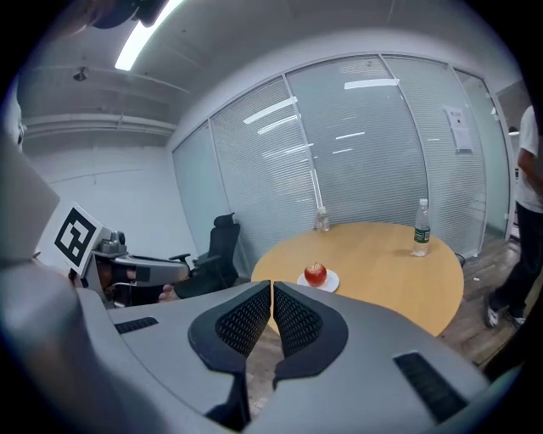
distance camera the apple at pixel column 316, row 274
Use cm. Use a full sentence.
Looking through the camera, the apple at pixel column 316, row 274 is about 37.8 cm away.
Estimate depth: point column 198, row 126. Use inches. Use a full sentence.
From where the picture was taken, point column 198, row 126 is about 57.4 in away.
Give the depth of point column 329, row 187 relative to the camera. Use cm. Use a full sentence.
In this image, the depth of point column 329, row 187 is roughly 105.3 cm.
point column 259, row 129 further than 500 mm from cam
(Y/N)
Y
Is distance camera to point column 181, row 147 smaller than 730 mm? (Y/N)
N
